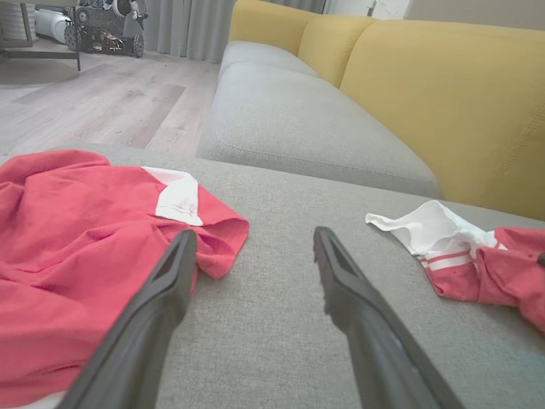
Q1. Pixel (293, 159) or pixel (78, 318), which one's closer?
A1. pixel (78, 318)

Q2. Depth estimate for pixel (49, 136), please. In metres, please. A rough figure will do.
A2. 1.15

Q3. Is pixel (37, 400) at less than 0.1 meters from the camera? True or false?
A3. False.

